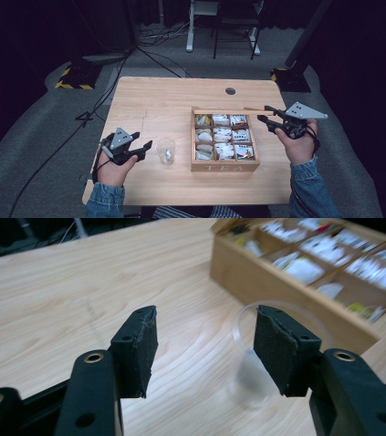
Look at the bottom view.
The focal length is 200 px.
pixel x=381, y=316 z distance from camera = 7.5 inches
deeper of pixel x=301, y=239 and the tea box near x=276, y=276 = pixel x=301, y=239
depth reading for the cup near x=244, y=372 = 9.0 inches
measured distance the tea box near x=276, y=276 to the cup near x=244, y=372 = 4.7 inches
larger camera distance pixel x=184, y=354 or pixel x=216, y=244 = pixel x=216, y=244
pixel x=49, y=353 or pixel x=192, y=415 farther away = pixel x=49, y=353
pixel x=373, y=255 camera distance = 10.4 inches
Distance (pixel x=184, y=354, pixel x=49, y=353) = 6.3 inches
